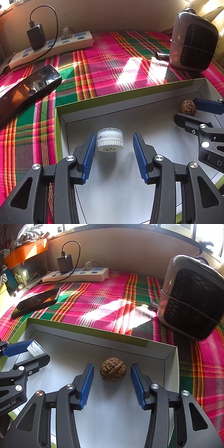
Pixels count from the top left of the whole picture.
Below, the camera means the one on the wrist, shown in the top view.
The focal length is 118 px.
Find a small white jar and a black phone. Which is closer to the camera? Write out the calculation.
Small white jar: at (110, 139), depth ≈ 10.5 cm
Black phone: at (26, 90), depth ≈ 16.8 cm
Comparison: 10.5 < 16.8
Closer: small white jar
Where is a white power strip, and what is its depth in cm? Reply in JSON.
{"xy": [53, 49], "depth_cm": 24.7}
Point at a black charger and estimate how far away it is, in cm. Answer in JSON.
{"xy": [36, 37], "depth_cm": 21.8}
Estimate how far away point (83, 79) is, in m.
0.198
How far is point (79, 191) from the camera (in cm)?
9.5
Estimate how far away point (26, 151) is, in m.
0.117
